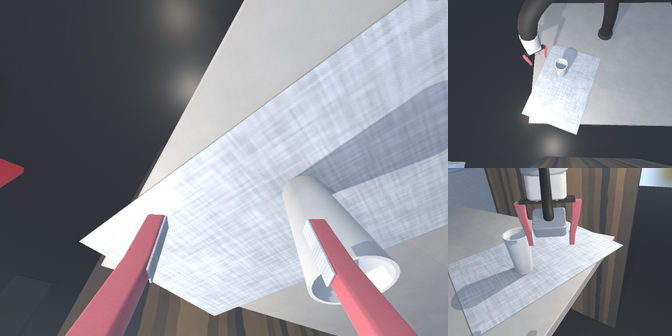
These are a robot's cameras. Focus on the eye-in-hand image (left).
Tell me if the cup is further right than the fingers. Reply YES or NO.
YES

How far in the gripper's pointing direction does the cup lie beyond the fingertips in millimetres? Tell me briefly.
Approximately 29 mm.

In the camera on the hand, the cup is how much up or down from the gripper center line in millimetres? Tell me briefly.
42 mm down relative to the gripper axis.

